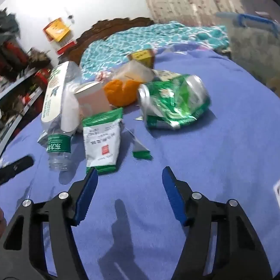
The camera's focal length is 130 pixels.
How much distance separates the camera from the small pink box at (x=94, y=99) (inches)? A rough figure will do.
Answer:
8 in
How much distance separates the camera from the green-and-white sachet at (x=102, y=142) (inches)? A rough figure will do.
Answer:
7 in
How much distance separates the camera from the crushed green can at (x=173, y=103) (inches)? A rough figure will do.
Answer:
7 in
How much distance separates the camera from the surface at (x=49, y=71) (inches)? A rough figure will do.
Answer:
66 in
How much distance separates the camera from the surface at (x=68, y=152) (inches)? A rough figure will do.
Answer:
7 in
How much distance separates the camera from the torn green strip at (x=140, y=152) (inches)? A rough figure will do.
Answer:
7 in
